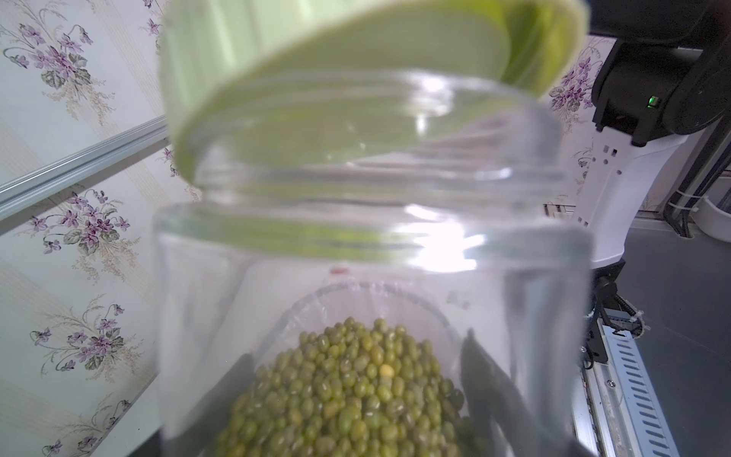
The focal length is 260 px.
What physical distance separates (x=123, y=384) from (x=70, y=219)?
0.314 m

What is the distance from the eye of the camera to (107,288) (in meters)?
0.480

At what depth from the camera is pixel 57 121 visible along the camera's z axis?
409mm

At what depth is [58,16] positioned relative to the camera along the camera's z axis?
1.319 feet

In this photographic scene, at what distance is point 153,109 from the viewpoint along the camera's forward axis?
0.526m

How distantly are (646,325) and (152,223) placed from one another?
36.79 inches

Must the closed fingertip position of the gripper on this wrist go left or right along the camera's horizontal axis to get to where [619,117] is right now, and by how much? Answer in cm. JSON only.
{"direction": "right", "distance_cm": 28.3}

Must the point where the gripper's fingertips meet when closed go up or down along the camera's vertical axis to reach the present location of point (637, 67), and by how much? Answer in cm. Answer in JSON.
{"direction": "up", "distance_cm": 19.7}

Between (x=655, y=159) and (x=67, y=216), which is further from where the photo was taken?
(x=67, y=216)

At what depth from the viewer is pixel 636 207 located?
0.323 metres

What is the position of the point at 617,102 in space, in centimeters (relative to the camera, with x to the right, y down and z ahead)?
(27.5, -12.3, 27.4)

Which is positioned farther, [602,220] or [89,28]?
[89,28]

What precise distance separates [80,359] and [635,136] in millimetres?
858

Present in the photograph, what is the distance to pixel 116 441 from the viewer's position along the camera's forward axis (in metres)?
0.452

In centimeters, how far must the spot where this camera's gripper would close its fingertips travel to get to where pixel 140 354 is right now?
66.2

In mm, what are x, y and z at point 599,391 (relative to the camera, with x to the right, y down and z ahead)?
(365, 238, 391)

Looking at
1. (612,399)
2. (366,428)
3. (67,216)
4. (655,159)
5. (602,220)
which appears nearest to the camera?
(366,428)

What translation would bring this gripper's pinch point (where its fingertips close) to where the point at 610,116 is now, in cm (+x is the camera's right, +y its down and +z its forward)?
(28.0, -16.4, 19.2)

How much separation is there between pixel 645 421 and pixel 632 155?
0.351 meters

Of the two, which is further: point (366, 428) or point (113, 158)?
point (113, 158)

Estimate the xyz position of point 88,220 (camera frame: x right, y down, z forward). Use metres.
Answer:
(-0.480, -0.007, 0.452)

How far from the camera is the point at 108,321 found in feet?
1.585

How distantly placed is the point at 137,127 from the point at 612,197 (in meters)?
0.780

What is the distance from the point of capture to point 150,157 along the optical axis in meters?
0.531

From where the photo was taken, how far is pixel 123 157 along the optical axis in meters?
0.467

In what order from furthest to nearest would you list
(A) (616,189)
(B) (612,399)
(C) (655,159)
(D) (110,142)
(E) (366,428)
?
(D) (110,142) > (B) (612,399) > (A) (616,189) > (C) (655,159) > (E) (366,428)

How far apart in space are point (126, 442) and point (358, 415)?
0.639 meters
